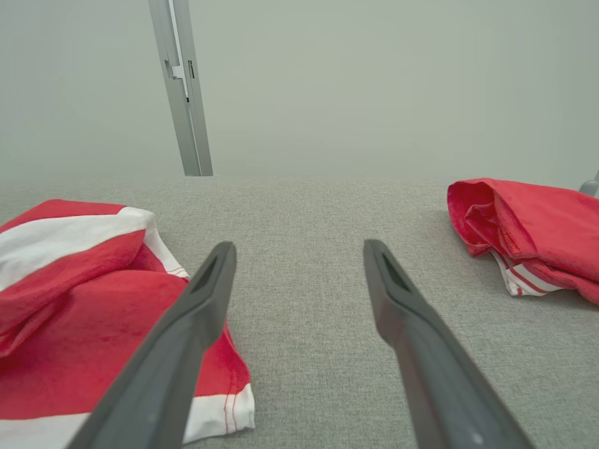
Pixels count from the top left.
1. Of the spot at pixel 451,121 and the spot at pixel 366,397, which is a longer way from the camera?
the spot at pixel 451,121
2. What is the depth separation between the spot at pixel 566,236 and the spot at pixel 539,148, the farther of the two?
49.4 centimeters
3. how far between the spot at pixel 366,397 and the spot at pixel 451,121
69.8 centimeters
4. How far into the scene is the spot at pixel 320,398, counting from the camera?
19.2 centimeters
5. The spot at pixel 469,23 vs the spot at pixel 78,274: is the first one farther from the camera? (Y/N)
Y
6. dist the spot at pixel 566,236 to the spot at pixel 469,23?
55.7 centimeters
7. How far is the spot at pixel 320,398 to the spot at pixel 78,274?
16.8 centimeters
